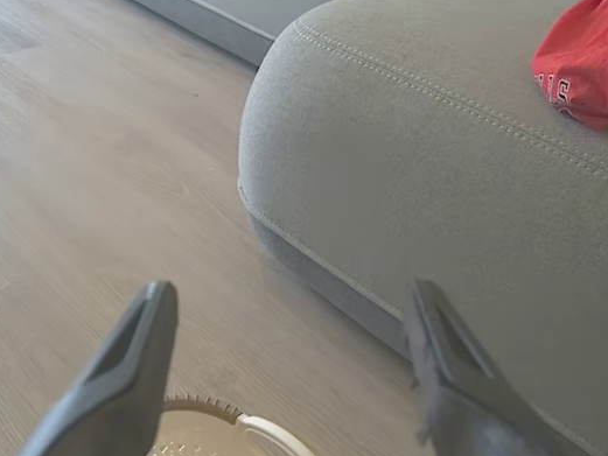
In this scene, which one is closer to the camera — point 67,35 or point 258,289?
point 258,289

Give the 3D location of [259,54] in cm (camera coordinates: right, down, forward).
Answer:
(-9.5, -36.6, 120.4)

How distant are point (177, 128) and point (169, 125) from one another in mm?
20

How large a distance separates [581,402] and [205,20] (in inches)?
41.56

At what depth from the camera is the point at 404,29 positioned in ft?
1.779

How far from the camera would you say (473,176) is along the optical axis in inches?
18.89

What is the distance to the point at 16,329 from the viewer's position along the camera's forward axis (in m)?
0.641

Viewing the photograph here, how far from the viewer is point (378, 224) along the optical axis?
56.0cm

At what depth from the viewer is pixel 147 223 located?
817 millimetres

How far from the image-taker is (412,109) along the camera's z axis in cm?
50.5

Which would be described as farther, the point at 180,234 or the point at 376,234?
the point at 180,234

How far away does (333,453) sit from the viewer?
23.06 inches

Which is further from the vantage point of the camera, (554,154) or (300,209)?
(300,209)

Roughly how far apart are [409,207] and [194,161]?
52.2 cm

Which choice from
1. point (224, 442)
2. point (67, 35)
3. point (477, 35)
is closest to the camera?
point (224, 442)

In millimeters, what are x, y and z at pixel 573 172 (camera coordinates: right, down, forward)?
(206, -43, 436)

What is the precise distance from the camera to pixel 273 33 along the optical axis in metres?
1.107

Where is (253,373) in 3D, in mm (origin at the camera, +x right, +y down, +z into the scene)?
(-57, 165, 647)

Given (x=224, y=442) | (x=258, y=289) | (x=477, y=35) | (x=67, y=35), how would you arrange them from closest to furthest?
(x=224, y=442)
(x=477, y=35)
(x=258, y=289)
(x=67, y=35)

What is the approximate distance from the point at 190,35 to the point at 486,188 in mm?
1057

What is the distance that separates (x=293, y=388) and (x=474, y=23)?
42.7 centimetres

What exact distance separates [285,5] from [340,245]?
64.1cm

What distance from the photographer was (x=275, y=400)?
0.624 meters
